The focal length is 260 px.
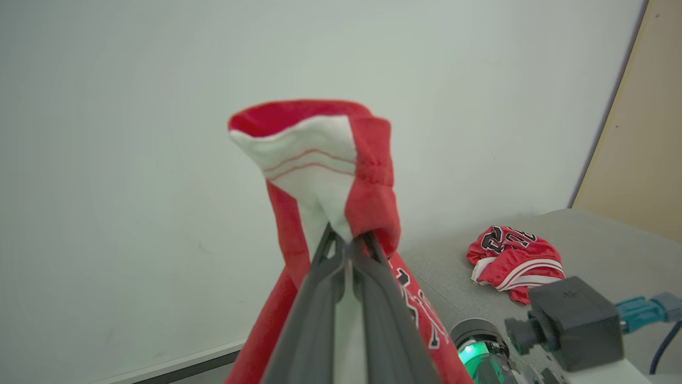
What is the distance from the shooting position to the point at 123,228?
1.580ft

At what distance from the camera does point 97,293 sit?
19.24 inches

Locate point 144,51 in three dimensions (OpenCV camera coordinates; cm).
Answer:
(-32.1, -23.1, 42.1)

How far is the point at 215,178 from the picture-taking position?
0.54 meters

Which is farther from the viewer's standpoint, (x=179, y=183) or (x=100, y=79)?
(x=179, y=183)

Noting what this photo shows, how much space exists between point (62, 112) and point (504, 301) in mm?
855

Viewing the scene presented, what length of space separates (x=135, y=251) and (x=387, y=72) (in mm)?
678

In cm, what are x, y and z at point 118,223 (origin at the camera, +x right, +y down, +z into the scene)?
(-41.8, 5.8, 47.4)

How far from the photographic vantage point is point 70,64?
381 mm

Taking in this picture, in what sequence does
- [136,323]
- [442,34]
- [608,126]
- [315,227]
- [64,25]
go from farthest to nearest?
[608,126] → [442,34] → [136,323] → [64,25] → [315,227]

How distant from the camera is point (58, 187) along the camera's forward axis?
416mm

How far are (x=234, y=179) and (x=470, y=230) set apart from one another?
896 mm

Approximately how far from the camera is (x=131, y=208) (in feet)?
1.57

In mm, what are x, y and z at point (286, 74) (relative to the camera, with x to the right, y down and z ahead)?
(-111, -239, 539)

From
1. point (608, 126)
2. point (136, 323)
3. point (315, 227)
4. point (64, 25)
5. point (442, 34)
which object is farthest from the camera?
point (608, 126)

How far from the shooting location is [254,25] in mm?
485

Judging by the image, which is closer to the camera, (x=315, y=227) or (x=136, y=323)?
(x=315, y=227)

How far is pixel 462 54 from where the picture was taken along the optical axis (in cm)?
73.1

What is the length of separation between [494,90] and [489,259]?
0.56 m

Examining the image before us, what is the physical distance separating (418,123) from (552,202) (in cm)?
104.0

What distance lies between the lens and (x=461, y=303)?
0.53 m

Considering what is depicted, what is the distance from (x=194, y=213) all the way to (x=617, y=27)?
5.701ft
